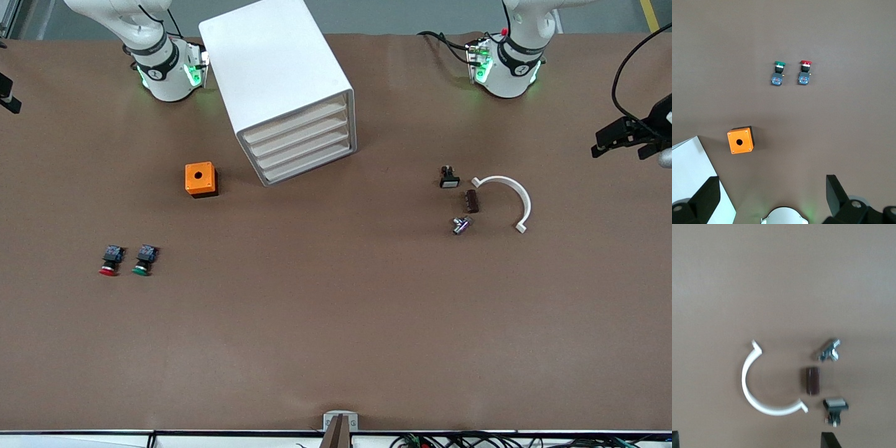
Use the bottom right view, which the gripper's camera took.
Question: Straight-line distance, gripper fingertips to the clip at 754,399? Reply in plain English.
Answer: Distance from the claw tips to the clip at 754,399 is estimated at 37.9 cm.

